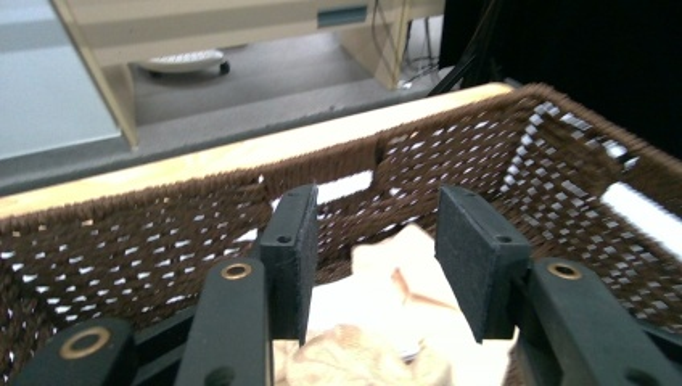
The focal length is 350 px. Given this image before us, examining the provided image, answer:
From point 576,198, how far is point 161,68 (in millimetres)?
1841

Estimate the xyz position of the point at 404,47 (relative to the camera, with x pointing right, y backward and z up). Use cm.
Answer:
(29.0, -160.5, 67.2)

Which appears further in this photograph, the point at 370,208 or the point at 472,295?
the point at 370,208

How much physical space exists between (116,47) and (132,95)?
0.538 meters

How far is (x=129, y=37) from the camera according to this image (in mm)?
1133

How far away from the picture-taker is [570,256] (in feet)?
0.951

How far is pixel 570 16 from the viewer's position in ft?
3.902

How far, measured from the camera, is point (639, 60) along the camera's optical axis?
3.444 ft

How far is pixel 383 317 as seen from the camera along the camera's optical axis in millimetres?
242

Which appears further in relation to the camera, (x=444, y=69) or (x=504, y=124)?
(x=444, y=69)

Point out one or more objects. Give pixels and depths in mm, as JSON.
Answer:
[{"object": "cloth", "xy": [386, 314], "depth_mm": 241}]

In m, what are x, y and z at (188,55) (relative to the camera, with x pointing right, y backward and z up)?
(-0.744, -1.693, 0.672)

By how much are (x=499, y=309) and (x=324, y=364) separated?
0.142 metres

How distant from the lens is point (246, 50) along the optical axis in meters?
1.979

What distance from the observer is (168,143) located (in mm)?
1375

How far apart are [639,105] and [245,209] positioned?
4.408ft

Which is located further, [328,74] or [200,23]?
[328,74]

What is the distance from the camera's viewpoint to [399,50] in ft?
5.244
